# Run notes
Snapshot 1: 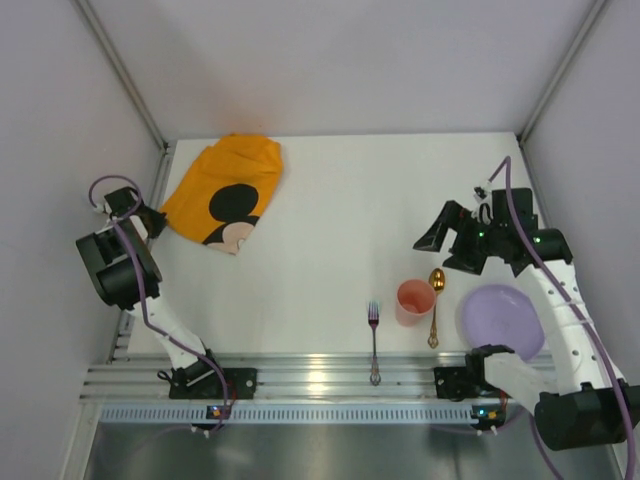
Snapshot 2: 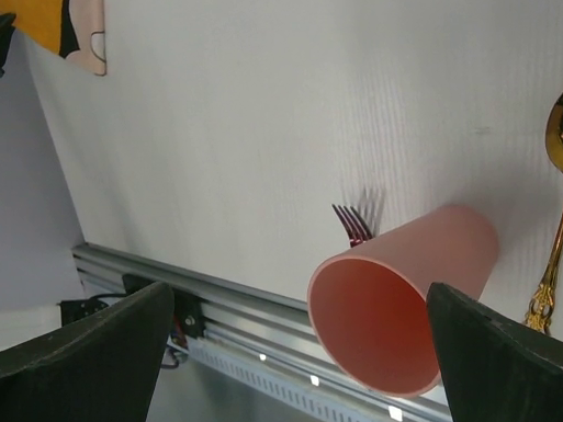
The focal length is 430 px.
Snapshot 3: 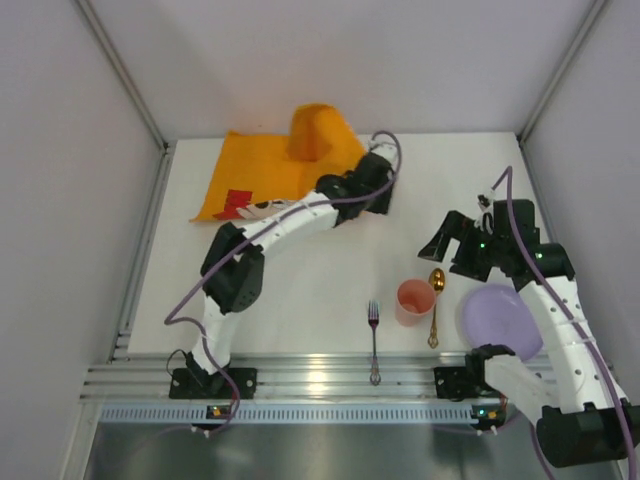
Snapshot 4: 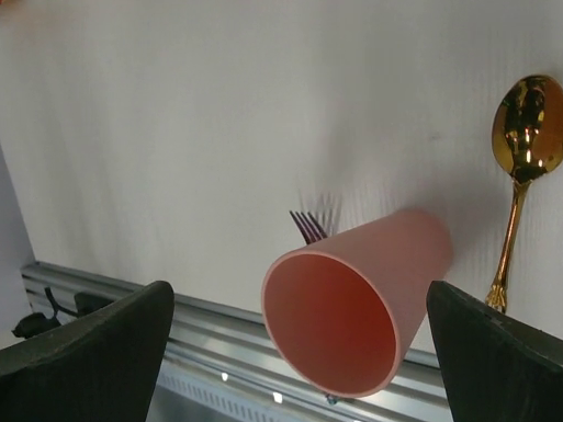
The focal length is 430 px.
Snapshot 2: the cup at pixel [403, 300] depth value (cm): 28
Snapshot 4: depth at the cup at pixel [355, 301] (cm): 28
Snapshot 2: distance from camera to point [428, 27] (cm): 28
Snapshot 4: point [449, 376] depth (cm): 12
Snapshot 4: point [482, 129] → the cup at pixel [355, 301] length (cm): 14
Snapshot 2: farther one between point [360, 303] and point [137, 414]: point [360, 303]
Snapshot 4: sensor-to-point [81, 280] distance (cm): 68
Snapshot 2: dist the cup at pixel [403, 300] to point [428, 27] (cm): 18
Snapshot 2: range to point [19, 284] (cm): 81
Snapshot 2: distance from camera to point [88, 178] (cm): 71
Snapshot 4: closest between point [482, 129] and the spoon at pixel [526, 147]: spoon at pixel [526, 147]
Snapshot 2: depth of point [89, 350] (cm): 9
